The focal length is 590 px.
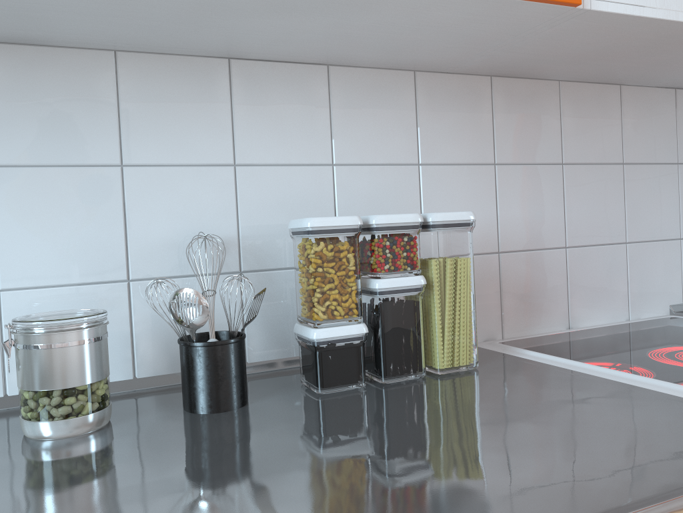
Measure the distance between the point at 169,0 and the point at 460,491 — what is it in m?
0.67

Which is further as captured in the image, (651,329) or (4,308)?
(651,329)

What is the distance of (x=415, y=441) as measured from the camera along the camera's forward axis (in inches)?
26.0

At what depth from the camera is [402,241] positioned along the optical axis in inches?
36.1

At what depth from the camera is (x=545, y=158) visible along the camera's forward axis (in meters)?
1.30

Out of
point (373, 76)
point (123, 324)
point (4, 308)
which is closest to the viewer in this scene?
point (4, 308)

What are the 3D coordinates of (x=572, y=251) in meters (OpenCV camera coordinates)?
(0.56, 0.00, 1.33)

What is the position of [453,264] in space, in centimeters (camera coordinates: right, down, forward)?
(21, 2, 96)

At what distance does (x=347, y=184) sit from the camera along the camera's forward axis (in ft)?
3.65

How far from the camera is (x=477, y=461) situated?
592 millimetres

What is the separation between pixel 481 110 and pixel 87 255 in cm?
82

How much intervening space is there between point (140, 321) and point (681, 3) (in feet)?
3.35

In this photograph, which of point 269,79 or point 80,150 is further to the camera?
point 269,79

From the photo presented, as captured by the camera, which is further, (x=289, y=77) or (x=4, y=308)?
(x=289, y=77)

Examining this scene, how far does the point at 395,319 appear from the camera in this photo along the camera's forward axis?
3.00ft

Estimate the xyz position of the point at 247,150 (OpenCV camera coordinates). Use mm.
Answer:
(-135, -174, 1037)

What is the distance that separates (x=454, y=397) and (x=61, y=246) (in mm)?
635

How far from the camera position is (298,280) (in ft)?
3.00

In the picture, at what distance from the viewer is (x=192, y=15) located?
0.82 m

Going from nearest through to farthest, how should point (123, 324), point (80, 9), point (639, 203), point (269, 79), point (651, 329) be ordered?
point (80, 9)
point (123, 324)
point (269, 79)
point (651, 329)
point (639, 203)

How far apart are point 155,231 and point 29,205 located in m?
0.19

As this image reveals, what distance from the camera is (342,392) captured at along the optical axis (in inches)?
34.5

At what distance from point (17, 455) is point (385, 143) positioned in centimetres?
80
